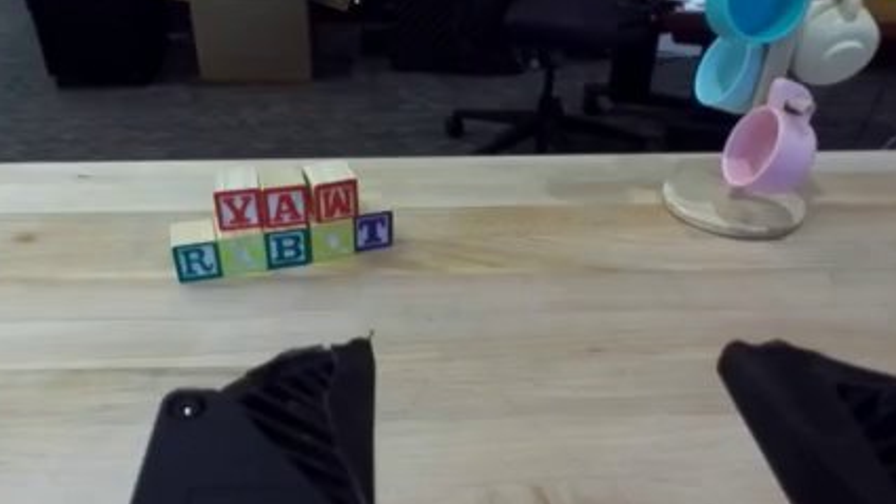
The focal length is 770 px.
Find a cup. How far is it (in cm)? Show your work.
Location: (772, 138)
Edges: (757, 190), (793, 82)
Apparent size = √((793 − 757)² + (190 − 82)²) = 114 px
Physical size ≈ 7.5 cm
Distance from the camera = focal length × physical size / apparent size = 770 × 7.5 / 114 = 50.7 cm
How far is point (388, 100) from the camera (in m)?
3.06
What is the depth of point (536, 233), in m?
0.56
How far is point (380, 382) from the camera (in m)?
0.43
